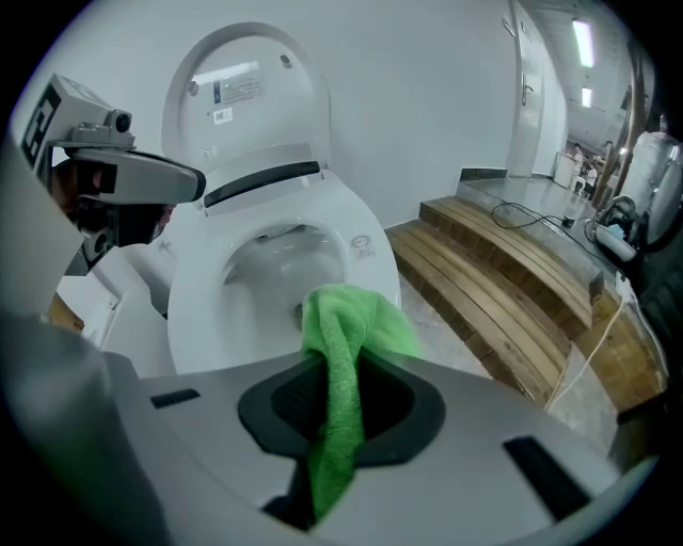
Does this frame include the green cloth?
Answer: yes
